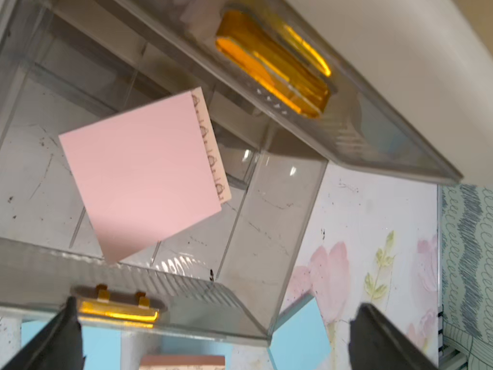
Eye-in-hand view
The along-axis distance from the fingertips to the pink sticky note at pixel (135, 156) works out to 10.0 centimetres.
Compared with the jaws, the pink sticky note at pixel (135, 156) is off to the left.
